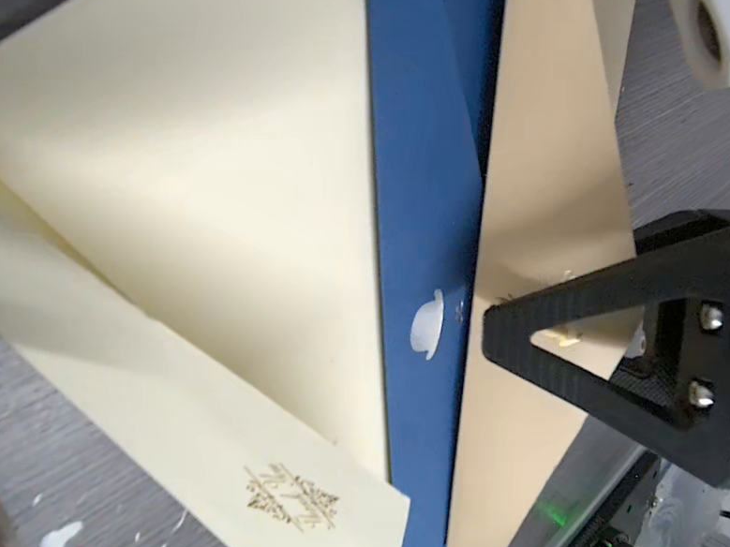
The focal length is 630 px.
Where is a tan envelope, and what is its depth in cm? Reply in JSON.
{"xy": [126, 181], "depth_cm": 12.1}
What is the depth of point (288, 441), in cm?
13.5
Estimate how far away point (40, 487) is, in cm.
13.0
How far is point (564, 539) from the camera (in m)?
0.386
